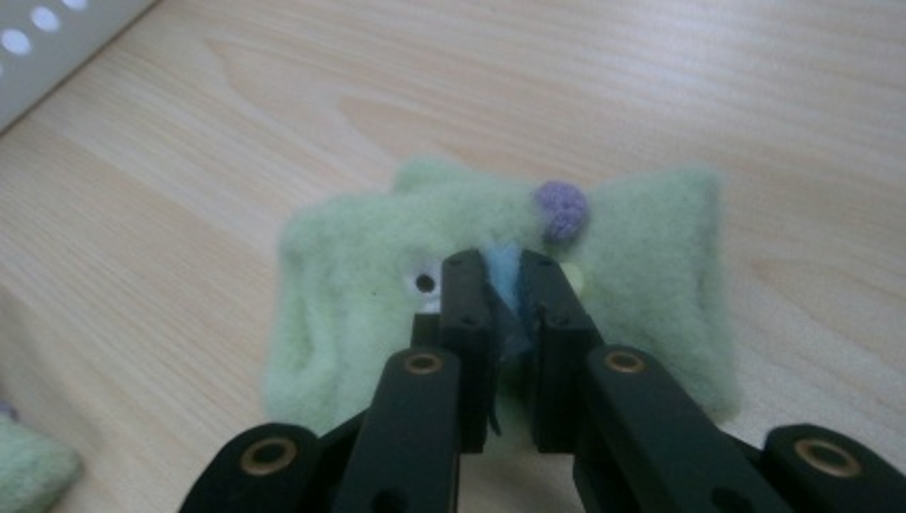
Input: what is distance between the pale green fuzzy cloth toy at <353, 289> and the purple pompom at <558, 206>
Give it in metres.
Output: 0.054 metres
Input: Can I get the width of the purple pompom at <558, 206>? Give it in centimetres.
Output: 1.2 centimetres
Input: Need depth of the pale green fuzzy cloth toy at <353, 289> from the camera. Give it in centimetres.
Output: 11.7 centimetres
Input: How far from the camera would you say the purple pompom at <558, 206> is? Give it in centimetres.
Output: 10.7 centimetres
